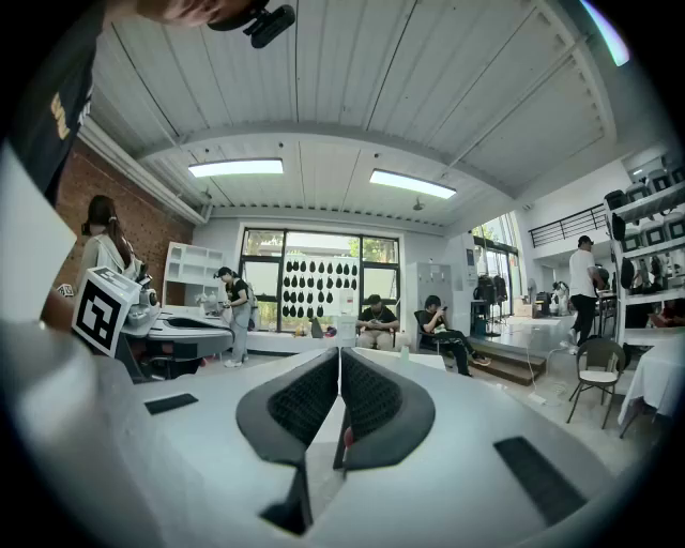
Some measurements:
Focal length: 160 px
What distance is pixel (376, 141) from the camera at, in m? Round it. Just the number. -> 1.4
How far away from the viewer does pixel (213, 210) sit, in m? Round it. Just the number. -> 2.8
Measure pixel (211, 201) to pixel (463, 218), straight line. (Unit: m) Round it. Just the number. -> 5.3
Compute the depth of pixel (211, 201) in camera coordinates. (Unit: m) Round it. Just the number. -> 2.6
Estimate the distance between the camera and pixel (463, 218). (Unit: m) Round it. Just the number. -> 3.0
When you look at this picture and think about how far things are from the camera, which would you say is nearer, pixel (417, 335) or pixel (196, 302)? -> pixel (196, 302)
